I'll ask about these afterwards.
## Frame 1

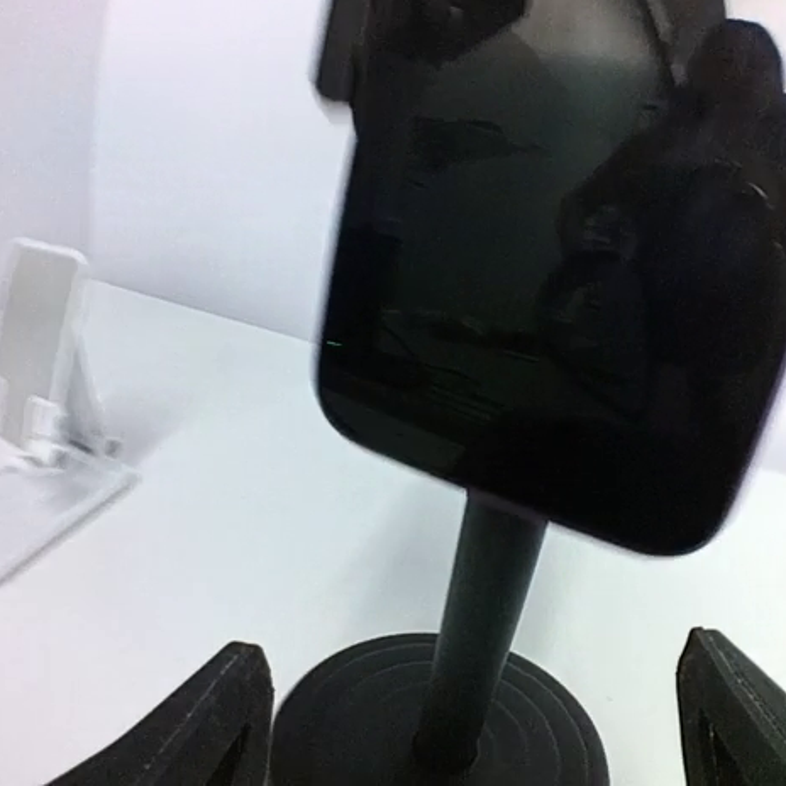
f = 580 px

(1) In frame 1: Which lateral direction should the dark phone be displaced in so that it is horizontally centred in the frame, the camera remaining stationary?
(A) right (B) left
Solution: B
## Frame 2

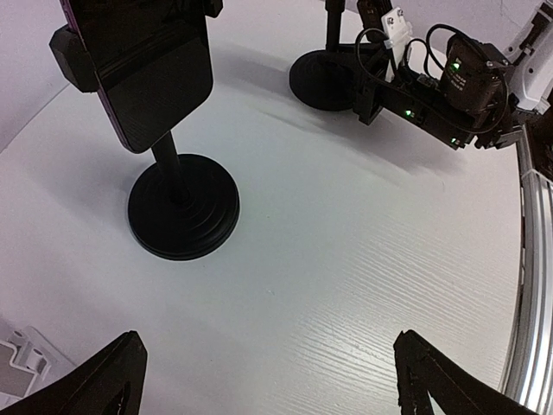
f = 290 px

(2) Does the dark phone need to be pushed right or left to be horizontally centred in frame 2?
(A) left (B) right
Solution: B
